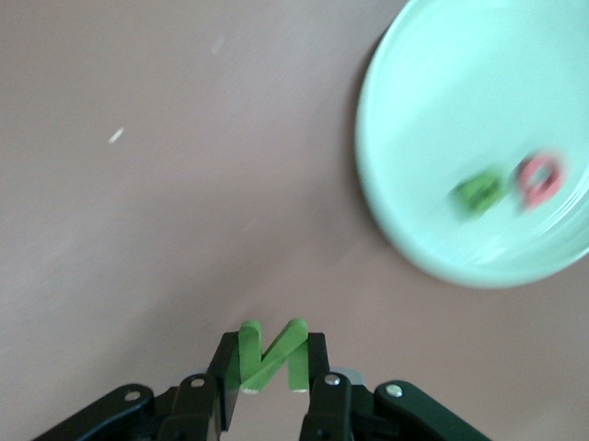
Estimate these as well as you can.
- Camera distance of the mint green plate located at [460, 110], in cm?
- I'd say 22.8 cm.
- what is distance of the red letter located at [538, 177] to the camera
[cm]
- The camera is 24.0 cm from the red letter located at [538, 177].
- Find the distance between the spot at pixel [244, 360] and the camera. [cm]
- Estimated at 15.0 cm.
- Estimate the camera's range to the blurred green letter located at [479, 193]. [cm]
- Close to 23.5 cm.
